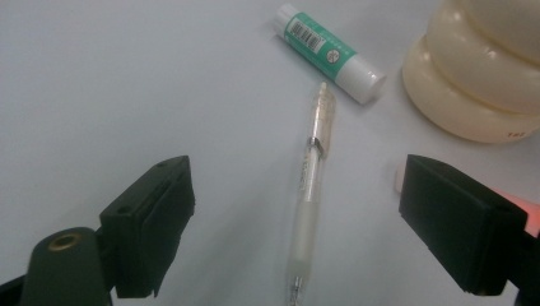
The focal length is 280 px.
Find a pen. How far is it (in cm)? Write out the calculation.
Location: (311, 185)
Opposite edges: (298, 192), (319, 195)
Apparent size = sqrt((319 - 298)**2 + (195 - 192)**2) = 21 px
True size ~ 1.3 cm
Distance from the camera = focal length * true size / apparent size = 280 * 1.3 / 21 = 17.3 cm
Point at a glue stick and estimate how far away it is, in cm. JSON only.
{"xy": [330, 52], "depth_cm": 19.6}
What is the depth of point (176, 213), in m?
0.083
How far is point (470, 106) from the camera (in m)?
0.171
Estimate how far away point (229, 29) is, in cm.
22.9
